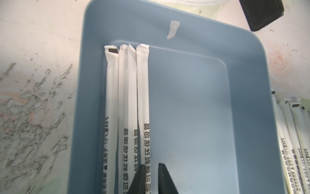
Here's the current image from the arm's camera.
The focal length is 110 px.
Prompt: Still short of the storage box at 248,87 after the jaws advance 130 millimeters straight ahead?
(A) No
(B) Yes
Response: A

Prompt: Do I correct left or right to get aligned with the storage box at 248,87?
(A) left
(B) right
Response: B

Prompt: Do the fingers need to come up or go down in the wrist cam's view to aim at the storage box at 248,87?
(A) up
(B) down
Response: A

